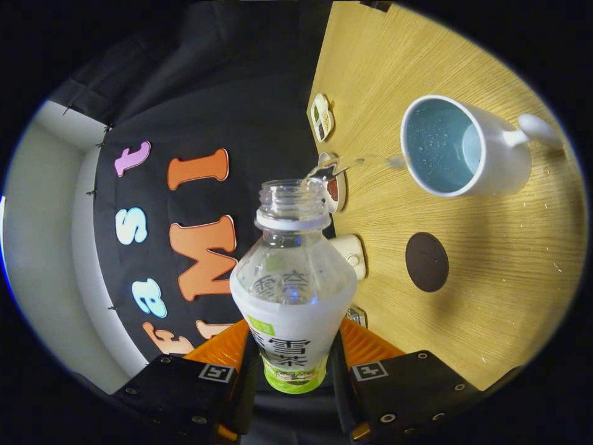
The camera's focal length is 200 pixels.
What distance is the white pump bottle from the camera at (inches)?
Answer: not found
What's the camera depth reading for the dark brown round coaster (inches)?
Answer: 10.5 inches
From this vantage point, how far off is the spot at (272, 86) (inches)?
Answer: 33.1 inches
what is distance between the spot at (439, 217) and the spot at (352, 188)
I need it in inches.
Answer: 11.6 inches
